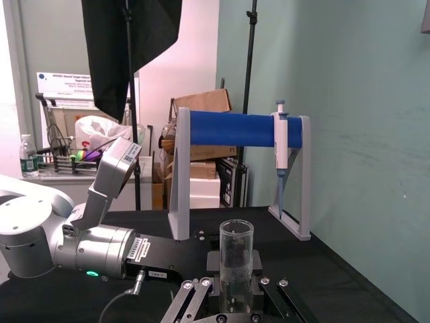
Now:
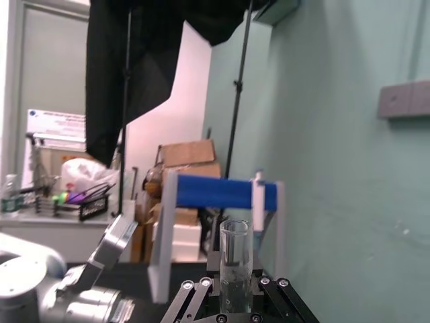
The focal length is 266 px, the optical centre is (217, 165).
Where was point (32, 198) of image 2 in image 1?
[50, 158]
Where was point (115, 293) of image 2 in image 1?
[128, 231]
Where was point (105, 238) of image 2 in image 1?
[103, 160]
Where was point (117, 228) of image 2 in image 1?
[117, 149]
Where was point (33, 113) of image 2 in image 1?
[42, 76]
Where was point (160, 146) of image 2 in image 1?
[172, 99]
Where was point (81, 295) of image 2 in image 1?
[92, 233]
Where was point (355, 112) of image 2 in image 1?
[391, 32]
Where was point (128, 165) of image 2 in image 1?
[142, 121]
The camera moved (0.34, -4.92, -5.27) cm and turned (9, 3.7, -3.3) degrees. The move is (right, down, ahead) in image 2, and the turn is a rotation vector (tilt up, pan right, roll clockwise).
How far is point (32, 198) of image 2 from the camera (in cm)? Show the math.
Match in image 1: (50, 158)
Lens distortion: small
Without the rotation = (50, 158) rotated by (-9, -3.7, 3.3) degrees = (23, 190)
Disparity in x = 23 - 32 = -9 px, too small to triangulate
Estimated depth ≈ 124.1 cm
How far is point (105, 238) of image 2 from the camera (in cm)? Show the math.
Match in image 1: (103, 160)
Lens distortion: small
Without the rotation = (103, 160) rotated by (-9, -3.7, 3.3) degrees = (80, 195)
Disparity in y = 195 - 238 = -43 px
Pixels from centre = 195 - 165 = 30 px
Depth = (focal length · move down - pixels from centre · move ahead) / disparity = (266 · (-4.92) - 30 · (-5.27)) / (-43) = (-1308.72 - (-158.1)) / (-43) = -1150.62 / (-43) = 26.8 cm
